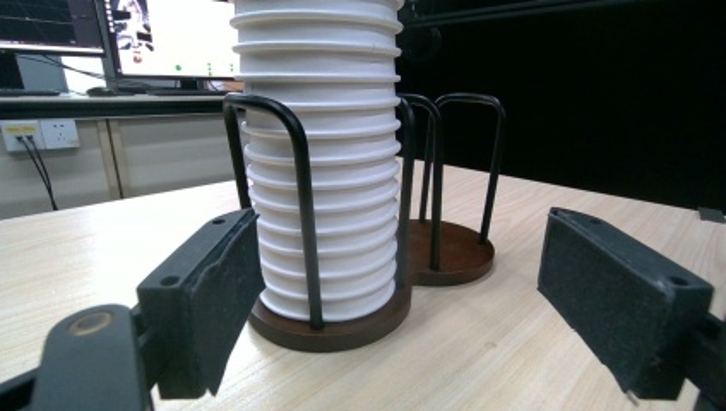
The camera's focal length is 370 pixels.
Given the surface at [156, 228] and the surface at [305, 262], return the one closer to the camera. the surface at [305, 262]
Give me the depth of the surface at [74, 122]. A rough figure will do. 119 cm
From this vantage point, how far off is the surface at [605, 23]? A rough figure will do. 78 cm
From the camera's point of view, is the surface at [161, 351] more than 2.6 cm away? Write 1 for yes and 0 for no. 1
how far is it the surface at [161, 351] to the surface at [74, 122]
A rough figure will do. 147 cm
